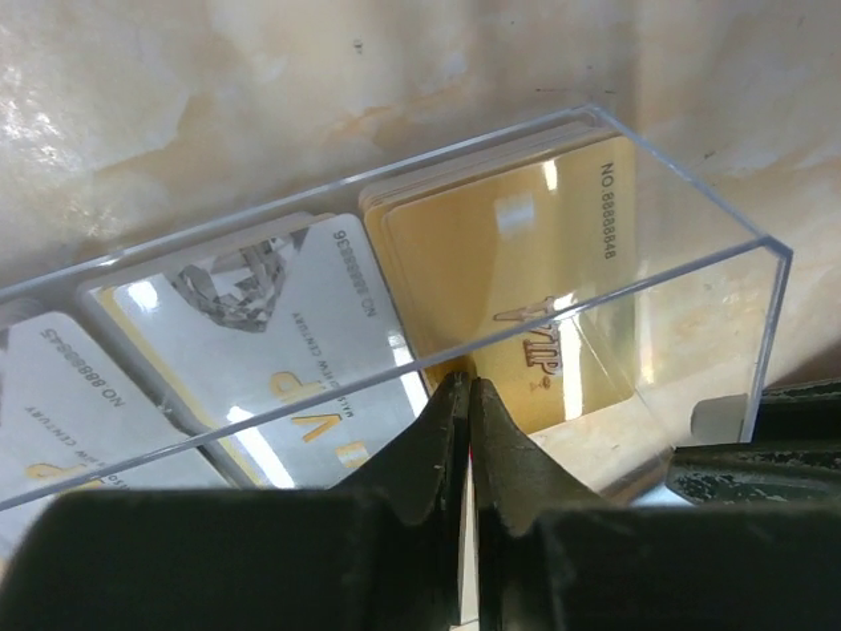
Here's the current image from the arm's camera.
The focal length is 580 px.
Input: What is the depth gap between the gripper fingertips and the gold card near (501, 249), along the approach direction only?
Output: 0.6 inches.
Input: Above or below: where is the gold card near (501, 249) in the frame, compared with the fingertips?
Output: Above.
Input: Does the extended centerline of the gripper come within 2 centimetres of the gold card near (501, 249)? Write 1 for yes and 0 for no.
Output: 0
